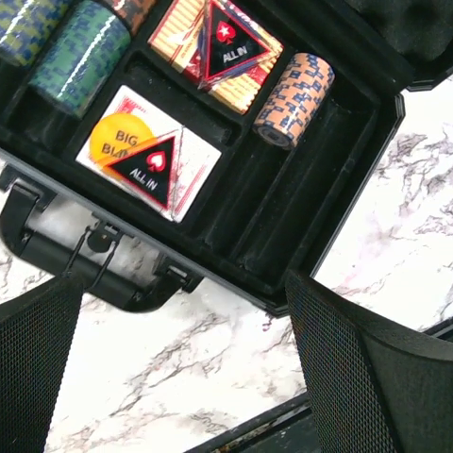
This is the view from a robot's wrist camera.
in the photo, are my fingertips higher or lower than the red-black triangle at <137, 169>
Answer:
Lower.
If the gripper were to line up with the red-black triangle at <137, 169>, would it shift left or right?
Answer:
left
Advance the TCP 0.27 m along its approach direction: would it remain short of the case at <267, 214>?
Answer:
Nope.
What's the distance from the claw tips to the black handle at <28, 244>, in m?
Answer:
0.166
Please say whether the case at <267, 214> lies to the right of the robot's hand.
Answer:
Yep.
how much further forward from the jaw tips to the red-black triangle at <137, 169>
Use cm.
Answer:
12.4
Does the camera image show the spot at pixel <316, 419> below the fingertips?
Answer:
Yep.
